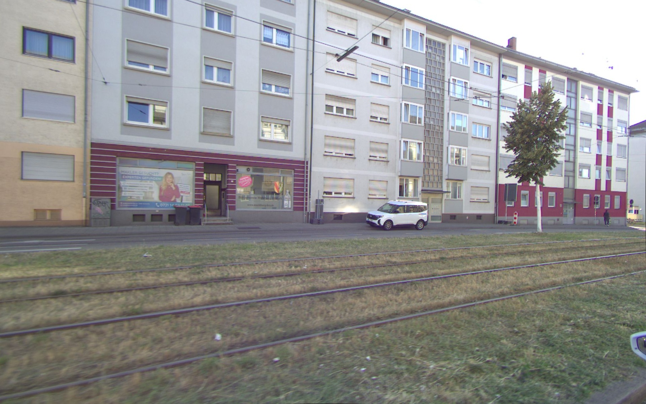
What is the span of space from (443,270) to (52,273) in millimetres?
8052

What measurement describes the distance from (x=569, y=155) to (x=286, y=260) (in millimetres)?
40515

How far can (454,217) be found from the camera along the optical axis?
2879 cm

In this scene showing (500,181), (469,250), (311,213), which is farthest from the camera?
(500,181)

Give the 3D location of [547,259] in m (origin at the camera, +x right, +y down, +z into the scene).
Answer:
(5.83, 1.39, 8.71)

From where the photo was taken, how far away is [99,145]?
54.6 feet

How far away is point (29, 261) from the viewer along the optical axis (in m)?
7.69

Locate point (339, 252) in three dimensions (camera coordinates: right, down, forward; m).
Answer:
(0.41, 1.36, 9.77)

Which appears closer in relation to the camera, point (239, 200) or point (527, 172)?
point (527, 172)

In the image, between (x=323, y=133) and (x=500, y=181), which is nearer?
(x=323, y=133)

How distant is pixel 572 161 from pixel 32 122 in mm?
46072

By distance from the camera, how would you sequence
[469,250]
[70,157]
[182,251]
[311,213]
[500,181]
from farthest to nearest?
1. [500,181]
2. [311,213]
3. [70,157]
4. [469,250]
5. [182,251]

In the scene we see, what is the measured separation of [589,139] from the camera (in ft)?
124

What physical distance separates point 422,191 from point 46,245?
2372 cm

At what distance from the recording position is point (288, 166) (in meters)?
21.6

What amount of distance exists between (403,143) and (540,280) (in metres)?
20.3

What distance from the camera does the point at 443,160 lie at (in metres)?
28.0

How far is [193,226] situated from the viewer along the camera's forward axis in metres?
17.9

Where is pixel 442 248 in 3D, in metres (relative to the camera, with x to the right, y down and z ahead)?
(3.83, 1.40, 10.82)

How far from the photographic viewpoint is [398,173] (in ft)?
85.0

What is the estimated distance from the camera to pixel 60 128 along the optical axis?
52.1 ft

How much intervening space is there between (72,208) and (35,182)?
1.82 m

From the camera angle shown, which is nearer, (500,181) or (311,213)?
(311,213)
